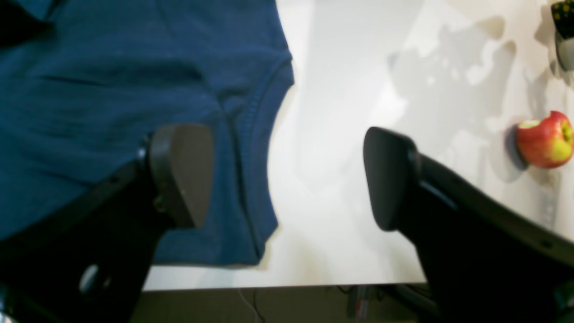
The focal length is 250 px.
Operator: I want the depth gap: how far behind pixel (479, 144) is pixel (549, 45)? I need it in millimeters. Tell me briefly.
Robot: The depth gap between pixel (479, 144) and the farther pixel (549, 45) is 88 millimeters.
Operator: Determine whether pixel (536, 181) or pixel (293, 190) is closer to the camera. Tell me briefly.
Robot: Between pixel (536, 181) and pixel (293, 190), the one closer to the camera is pixel (293, 190).
Operator: camera to pixel (55, 43) distance pls
I need it in millimeters. Tell me briefly.
Robot: In this image, the depth of pixel (55, 43) is roughly 164 millimeters.
Operator: From pixel (41, 216), how far is pixel (549, 45)? I need it in millimeters. Tell me briefly.
Robot: distance from pixel (41, 216) to pixel (549, 45) is roughly 700 millimeters
Operator: please estimate depth for pixel (41, 216)
I need it in millimeters. Tell me briefly.
Robot: Seen from the camera, pixel (41, 216) lies at a depth of 156 millimeters.
Operator: Would you say pixel (113, 141) sits under 100 millimeters away from the camera?
Robot: No
Operator: Estimate, in the real 3D scene, the distance from pixel (479, 144) to pixel (293, 190). I need it in millimeters. Tell me briefly.
Robot: The distance from pixel (479, 144) to pixel (293, 190) is 273 millimeters.
